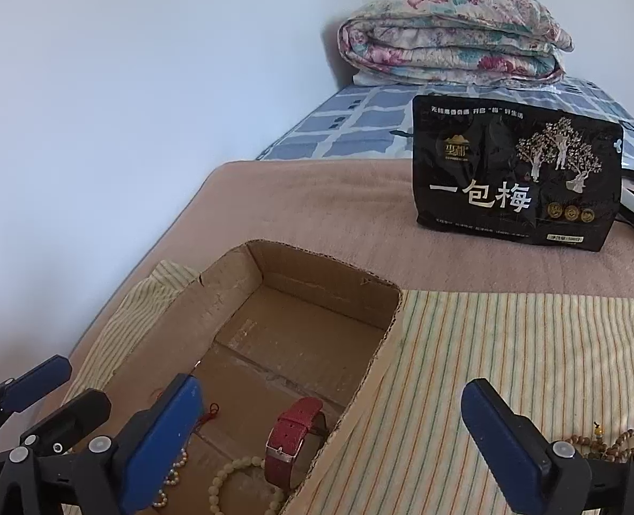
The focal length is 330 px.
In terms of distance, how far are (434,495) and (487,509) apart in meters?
0.04

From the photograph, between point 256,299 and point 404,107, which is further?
point 404,107

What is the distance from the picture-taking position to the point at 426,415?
0.695 feet

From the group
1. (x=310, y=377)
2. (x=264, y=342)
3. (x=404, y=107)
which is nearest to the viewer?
(x=310, y=377)

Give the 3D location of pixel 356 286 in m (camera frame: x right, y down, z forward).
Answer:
(0.031, 0.023, 0.260)

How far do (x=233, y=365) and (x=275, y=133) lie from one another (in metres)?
0.64

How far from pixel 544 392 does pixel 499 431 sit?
0.590 ft

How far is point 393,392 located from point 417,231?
19.8 centimetres

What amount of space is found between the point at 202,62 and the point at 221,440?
611 millimetres

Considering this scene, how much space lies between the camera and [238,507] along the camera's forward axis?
0.18 m

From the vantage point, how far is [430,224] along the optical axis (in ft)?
1.21

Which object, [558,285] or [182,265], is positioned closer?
[558,285]

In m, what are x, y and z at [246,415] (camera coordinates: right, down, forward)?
(-0.057, 0.125, 0.239)

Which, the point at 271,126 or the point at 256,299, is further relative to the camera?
the point at 271,126

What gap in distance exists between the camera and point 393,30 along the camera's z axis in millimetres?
824

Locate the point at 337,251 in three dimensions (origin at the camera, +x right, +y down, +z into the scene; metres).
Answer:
(0.023, -0.007, 0.374)

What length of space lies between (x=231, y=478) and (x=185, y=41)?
64.4 cm

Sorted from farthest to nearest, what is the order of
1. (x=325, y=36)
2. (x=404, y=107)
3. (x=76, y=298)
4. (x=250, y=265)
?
(x=325, y=36) → (x=404, y=107) → (x=76, y=298) → (x=250, y=265)

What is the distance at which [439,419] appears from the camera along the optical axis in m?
0.21

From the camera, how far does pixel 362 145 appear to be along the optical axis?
0.60 m

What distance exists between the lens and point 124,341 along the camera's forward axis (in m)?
0.33

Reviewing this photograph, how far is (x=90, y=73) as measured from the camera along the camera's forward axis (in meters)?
0.33

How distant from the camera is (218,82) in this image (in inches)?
22.52
